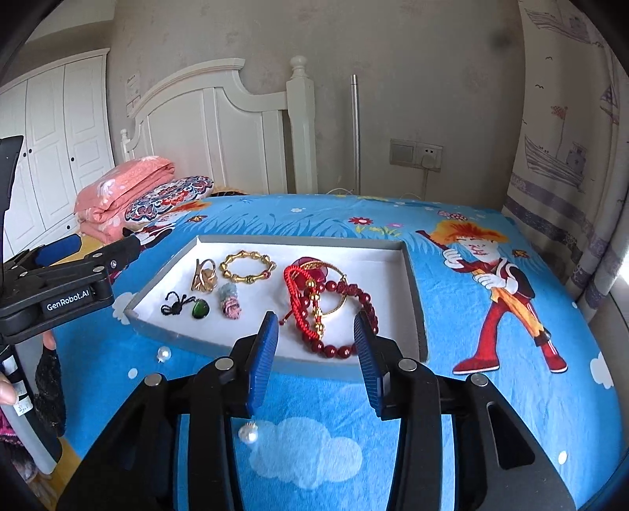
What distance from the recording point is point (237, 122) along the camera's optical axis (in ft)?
2.697

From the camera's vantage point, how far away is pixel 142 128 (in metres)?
1.060

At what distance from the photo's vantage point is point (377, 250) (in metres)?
0.290

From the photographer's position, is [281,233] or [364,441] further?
[281,233]

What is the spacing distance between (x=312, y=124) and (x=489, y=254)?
69.7 centimetres

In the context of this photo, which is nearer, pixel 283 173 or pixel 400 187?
pixel 400 187

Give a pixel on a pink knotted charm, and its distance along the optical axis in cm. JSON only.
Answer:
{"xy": [232, 304], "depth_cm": 23.0}

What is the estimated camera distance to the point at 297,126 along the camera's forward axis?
28.68 inches

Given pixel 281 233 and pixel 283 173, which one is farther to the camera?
pixel 283 173

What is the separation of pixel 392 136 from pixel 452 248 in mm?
531

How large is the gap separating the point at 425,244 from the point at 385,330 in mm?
184

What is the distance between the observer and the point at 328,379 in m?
0.172

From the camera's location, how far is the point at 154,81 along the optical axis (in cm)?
91.6

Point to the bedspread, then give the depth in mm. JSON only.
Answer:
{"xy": [438, 350], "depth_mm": 185}

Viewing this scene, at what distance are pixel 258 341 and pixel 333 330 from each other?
0.437 feet

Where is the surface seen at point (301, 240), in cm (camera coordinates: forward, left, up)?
(30.4, 1.9, 2.4)

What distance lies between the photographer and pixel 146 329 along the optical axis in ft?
0.637

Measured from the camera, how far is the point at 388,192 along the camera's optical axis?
0.791 meters

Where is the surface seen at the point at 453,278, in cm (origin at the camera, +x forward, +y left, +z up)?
(26.4, -16.9, -2.3)
